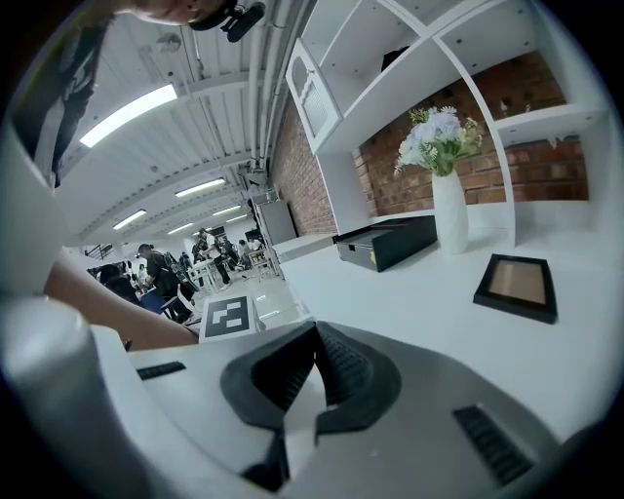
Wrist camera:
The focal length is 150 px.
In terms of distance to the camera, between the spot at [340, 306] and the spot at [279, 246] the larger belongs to the spot at [279, 246].
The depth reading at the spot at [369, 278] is 0.30 m.
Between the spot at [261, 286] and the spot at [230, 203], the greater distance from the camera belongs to the spot at [230, 203].
